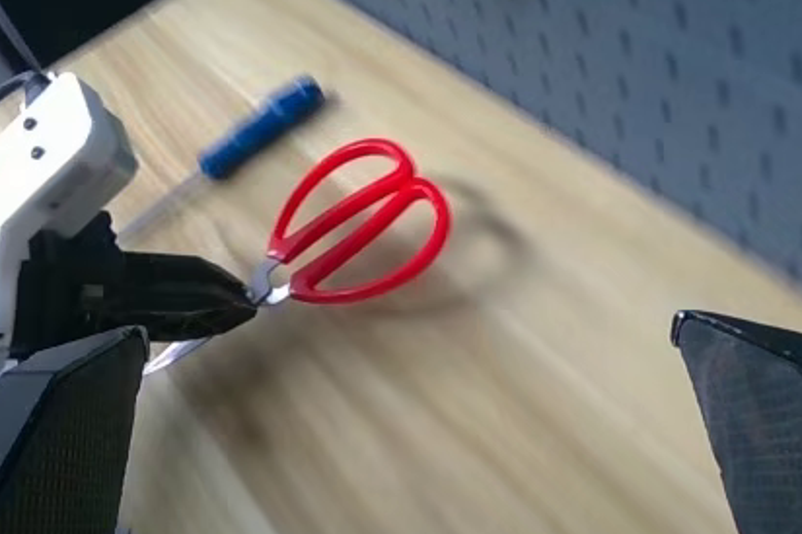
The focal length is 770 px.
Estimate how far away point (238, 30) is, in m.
0.537
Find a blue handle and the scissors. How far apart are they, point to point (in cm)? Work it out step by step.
Blue handle: pixel (298, 102), depth ≈ 45.6 cm
Scissors: pixel (401, 186), depth ≈ 37.0 cm
Gap across the image ≈ 8.1 cm
Depth gap = 45.6 - 37.0 = 8.6 cm
Distance = √(gap across the image² + depth gap²) = √(8.1² + 8.6²) = 11.8 cm
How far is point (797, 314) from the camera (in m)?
0.320
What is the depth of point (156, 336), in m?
0.331
